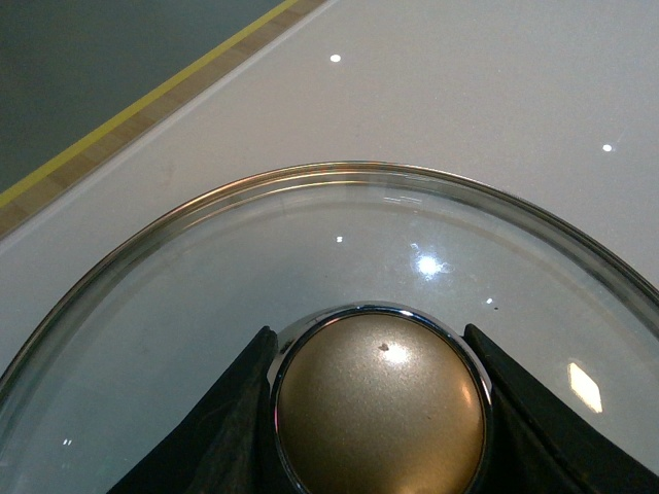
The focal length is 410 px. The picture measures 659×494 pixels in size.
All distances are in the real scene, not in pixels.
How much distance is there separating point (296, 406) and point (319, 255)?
0.106 meters

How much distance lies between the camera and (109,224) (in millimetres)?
198

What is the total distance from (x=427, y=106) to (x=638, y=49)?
0.502ft

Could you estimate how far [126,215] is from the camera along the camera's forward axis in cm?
20.1

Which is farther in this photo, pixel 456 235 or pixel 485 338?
pixel 456 235

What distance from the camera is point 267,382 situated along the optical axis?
0.251 feet

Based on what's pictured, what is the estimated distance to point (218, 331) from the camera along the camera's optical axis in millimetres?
167

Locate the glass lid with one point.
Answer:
(258, 268)

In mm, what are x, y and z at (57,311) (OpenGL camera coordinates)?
(-99, -21, -149)

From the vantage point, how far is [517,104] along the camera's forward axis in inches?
9.46

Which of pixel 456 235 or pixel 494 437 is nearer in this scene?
pixel 494 437

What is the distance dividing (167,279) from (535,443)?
15.0 centimetres

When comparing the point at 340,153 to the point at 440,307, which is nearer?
the point at 440,307

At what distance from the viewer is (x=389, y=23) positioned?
296mm

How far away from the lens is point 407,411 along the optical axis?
7.6 centimetres

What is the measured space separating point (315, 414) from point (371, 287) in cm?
9.7

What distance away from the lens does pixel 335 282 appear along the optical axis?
0.172 m

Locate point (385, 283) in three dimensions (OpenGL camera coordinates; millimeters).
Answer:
(24, -13, -170)
